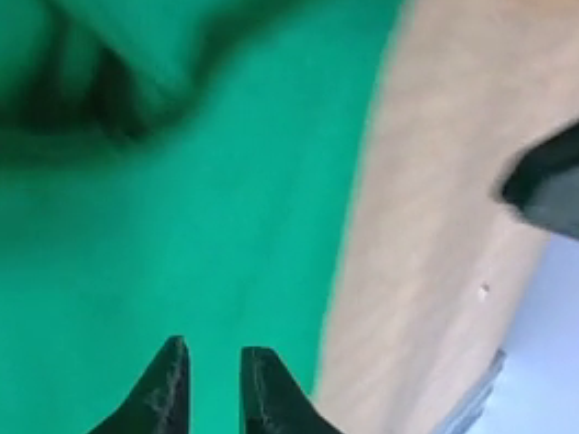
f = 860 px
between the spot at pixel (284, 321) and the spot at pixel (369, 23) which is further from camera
The spot at pixel (284, 321)
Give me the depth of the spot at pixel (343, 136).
Roughly 27.4 centimeters
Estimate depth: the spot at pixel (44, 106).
Roughly 16.0 centimeters
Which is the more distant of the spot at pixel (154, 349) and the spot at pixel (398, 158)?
The spot at pixel (398, 158)
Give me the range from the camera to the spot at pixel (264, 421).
Roughly 10.3 centimeters
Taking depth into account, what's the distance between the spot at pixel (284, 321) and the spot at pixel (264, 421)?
Roughly 18.7 centimeters
